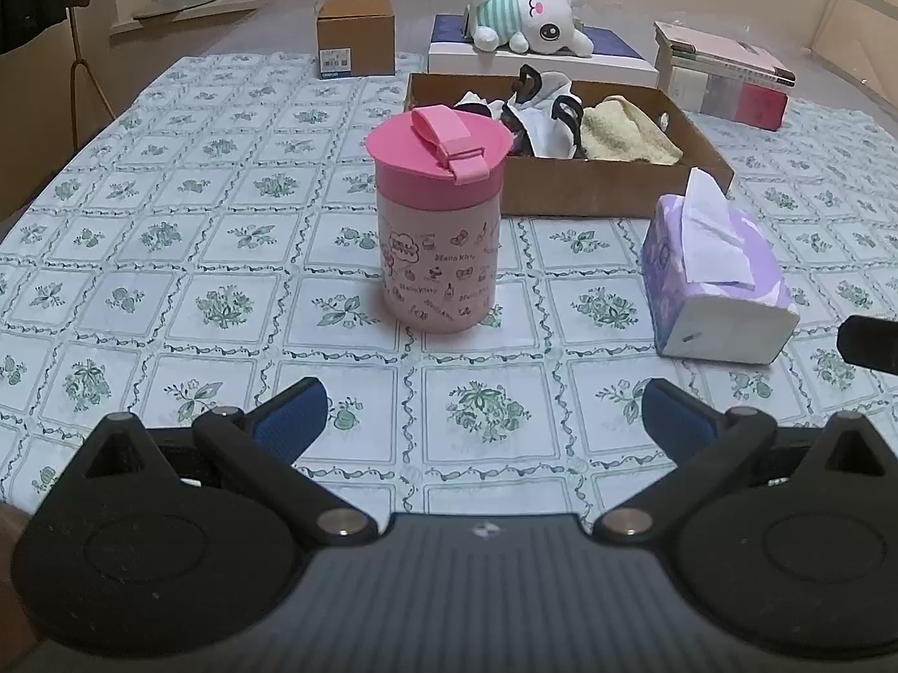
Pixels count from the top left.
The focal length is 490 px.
Find the depth of the pink lidded cup at (440, 224).
[A] 15.5 centimetres
[B] 29.4 centimetres
[C] 8.2 centimetres
[D] 55.9 centimetres
=> B
Find the depth of the white plush bunny at (530, 15).
[A] 64.9 centimetres
[B] 32.9 centimetres
[C] 46.2 centimetres
[D] 91.2 centimetres
=> A
Find the depth of the purple tissue pack at (712, 269).
[A] 61.2 centimetres
[B] 31.8 centimetres
[C] 16.5 centimetres
[D] 117.7 centimetres
=> B
Find the depth of the shallow cardboard box at (628, 191).
[A] 29.3 centimetres
[B] 45.5 centimetres
=> B
Find the depth of the small brown carton at (355, 28).
[A] 137.6 centimetres
[B] 67.0 centimetres
=> B
Find the depth of the yellow towel at (628, 139).
[A] 102.4 centimetres
[B] 10.3 centimetres
[C] 22.2 centimetres
[D] 47.6 centimetres
=> D
open gripper how much for the pink lidded cup at (440, 224)?
[A] 5.6 centimetres
[B] 8.0 centimetres
=> B
